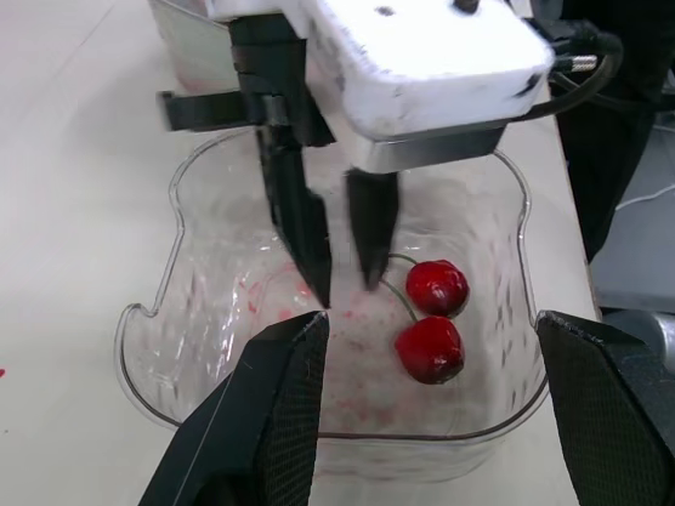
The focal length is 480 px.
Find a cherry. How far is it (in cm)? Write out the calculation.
Position in the image: (430, 348)
Edges: (417, 321), (446, 380)
Size in the image = √((446 − 417)² + (380 − 321)²) = 66 px
Actual size ≈ 3.1 cm
Depth = focal length × actual size ÷ size in the image = 480 × 3.1 ÷ 66 = 22.5 cm
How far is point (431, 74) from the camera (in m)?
0.09
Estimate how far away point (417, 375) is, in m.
0.23
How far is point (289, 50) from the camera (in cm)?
14.6
